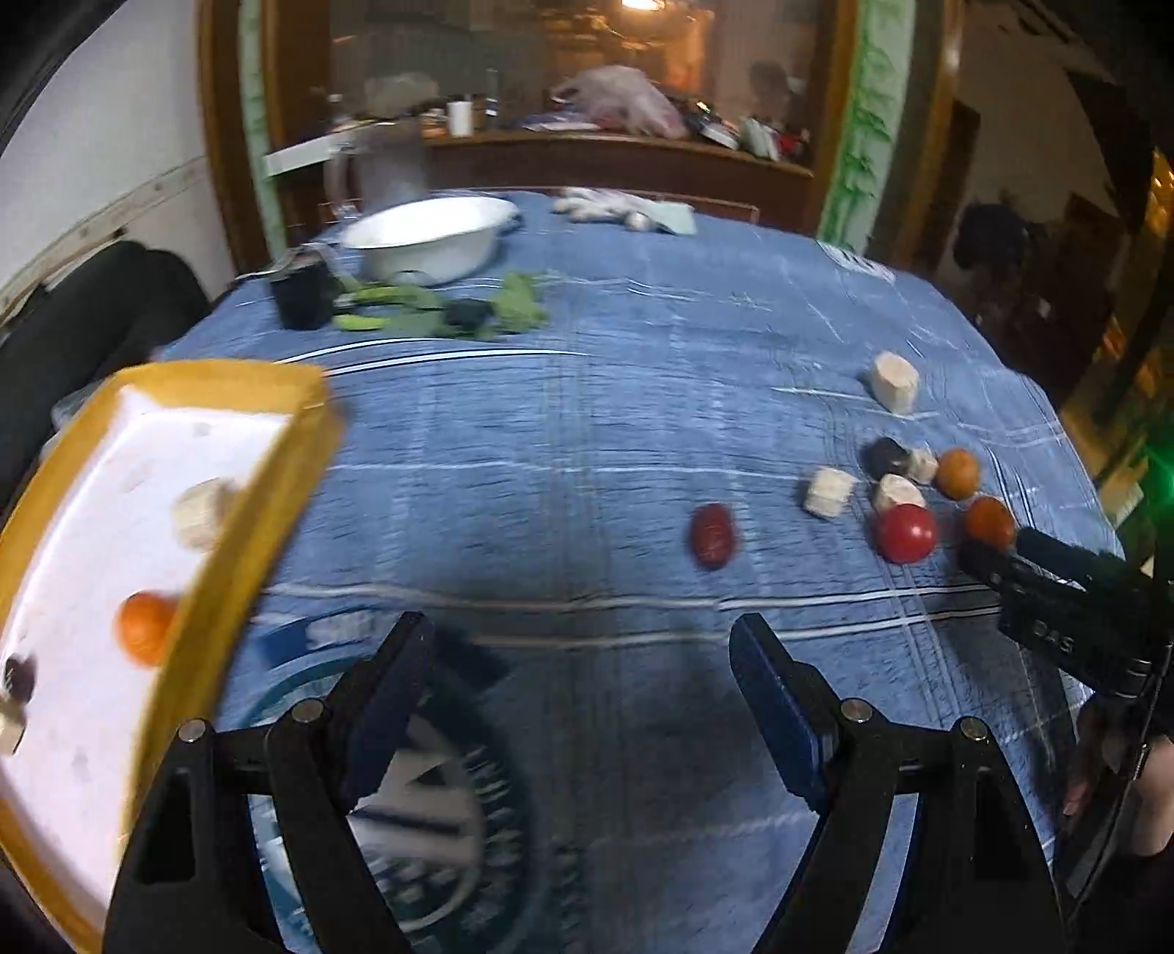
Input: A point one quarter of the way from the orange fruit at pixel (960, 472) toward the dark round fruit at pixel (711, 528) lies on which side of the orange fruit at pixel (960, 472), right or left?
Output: Left.
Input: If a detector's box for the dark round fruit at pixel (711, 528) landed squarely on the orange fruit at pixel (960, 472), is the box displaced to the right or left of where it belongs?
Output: Right.
